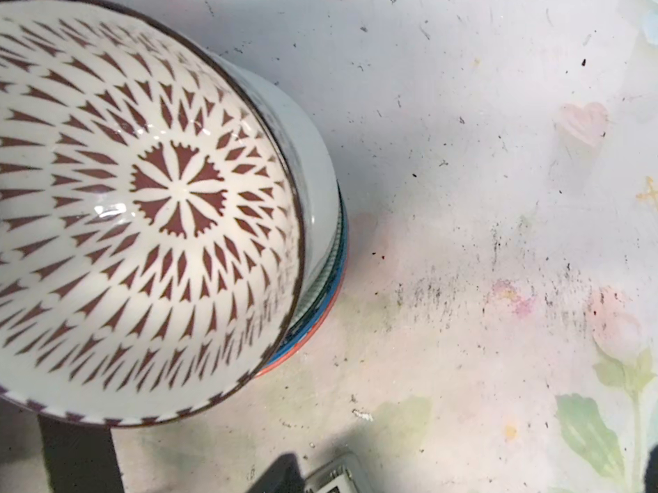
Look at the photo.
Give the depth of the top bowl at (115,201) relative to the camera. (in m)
0.202 m.
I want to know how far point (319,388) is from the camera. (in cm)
27.5 cm.
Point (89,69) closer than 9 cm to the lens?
No.
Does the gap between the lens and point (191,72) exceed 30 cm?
No.
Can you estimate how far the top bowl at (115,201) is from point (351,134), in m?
0.147 m.
